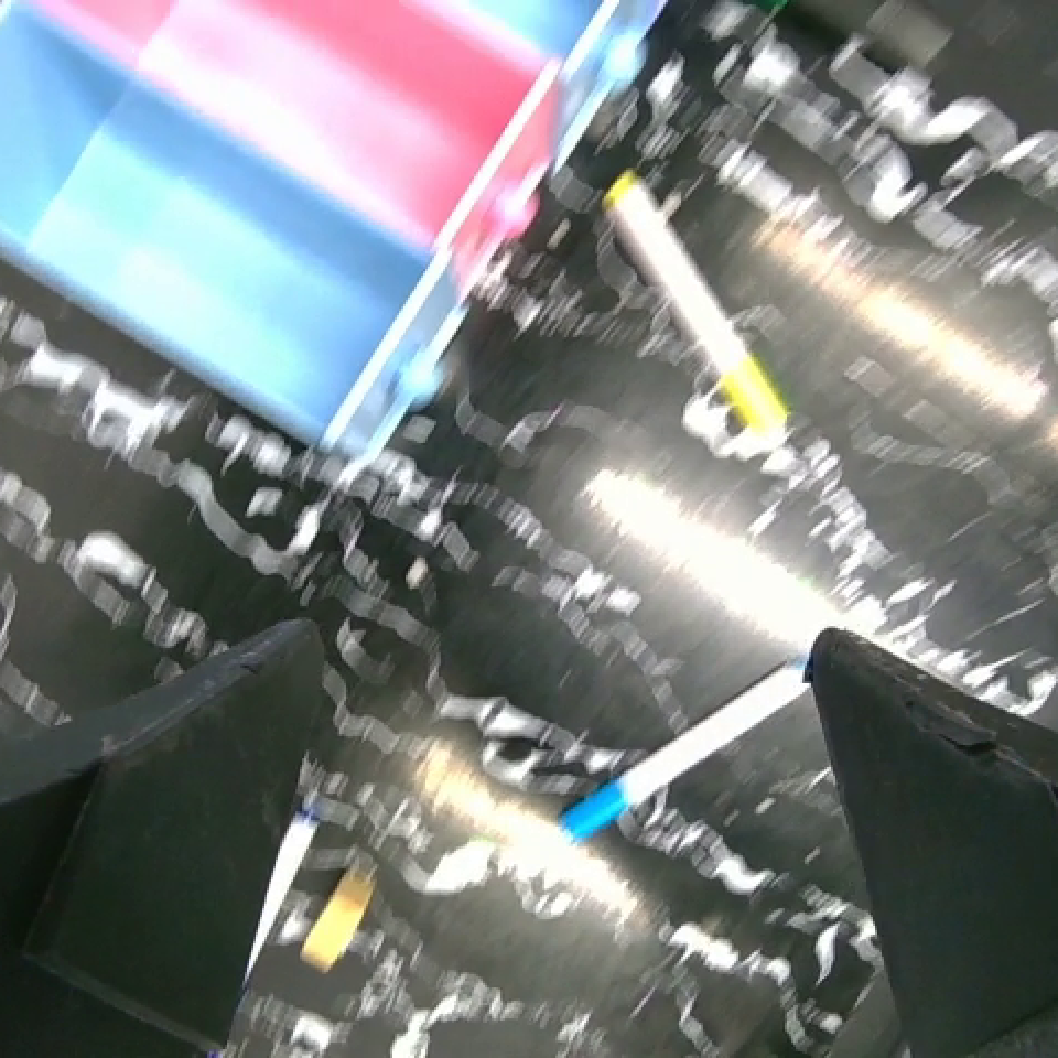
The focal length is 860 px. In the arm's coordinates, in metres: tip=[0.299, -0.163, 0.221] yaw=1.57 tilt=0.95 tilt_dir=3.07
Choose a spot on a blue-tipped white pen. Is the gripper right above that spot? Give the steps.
Blue-tipped white pen: at (768, 695)
Going straight down, the gripper lands at: (526, 625)
Gap right in the image ≈ 0.102 m
Gap up in the image ≈ -0.029 m
Image right, in the arm's axes = (cos(yaw), sin(yaw)) = (cos(1.57), sin(1.57)) = (0.001, 1.000)
Image up, in the arm's axes = (-sin(yaw), cos(yaw)) = (-1.000, 0.001)
Move = gap right × image right + gap up × image up = 0.102 × (0.001, 1.000) + (-0.029) × (-1.000, 0.001) = (0.029, 0.102) m
New position = tip + move = (0.299, -0.163) + (0.029, 0.102) = (0.328, -0.061) m
Distance to move = √(0.029² + 0.102²) = 0.106 m
Lined up (within 0.02 m)? 0.106 ≥ 0.02, so no
